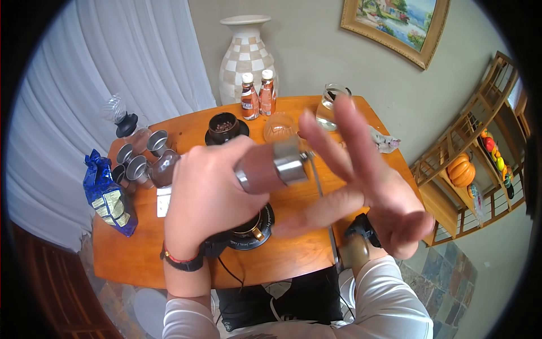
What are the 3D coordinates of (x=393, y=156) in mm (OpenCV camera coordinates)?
(440, -72, 519)

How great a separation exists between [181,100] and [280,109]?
1.122 meters

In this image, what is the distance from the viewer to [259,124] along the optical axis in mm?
533

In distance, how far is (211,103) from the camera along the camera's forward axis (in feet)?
4.805

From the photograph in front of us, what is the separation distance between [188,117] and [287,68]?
0.779 metres

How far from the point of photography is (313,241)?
1.289 ft

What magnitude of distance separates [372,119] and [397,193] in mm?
644

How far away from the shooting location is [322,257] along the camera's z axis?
37.8 cm

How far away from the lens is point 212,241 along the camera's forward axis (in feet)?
0.738

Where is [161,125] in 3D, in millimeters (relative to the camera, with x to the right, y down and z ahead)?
(-423, -193, 544)

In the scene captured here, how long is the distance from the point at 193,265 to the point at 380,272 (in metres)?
0.312

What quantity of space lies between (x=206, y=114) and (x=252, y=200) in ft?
1.801

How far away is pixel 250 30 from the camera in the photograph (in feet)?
2.403

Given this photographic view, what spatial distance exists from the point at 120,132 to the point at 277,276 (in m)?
0.643

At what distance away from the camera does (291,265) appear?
0.366 metres

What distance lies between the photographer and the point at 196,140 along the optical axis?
0.553m

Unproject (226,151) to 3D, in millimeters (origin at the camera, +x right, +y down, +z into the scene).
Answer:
(-46, -24, 168)

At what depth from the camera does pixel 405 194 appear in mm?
92
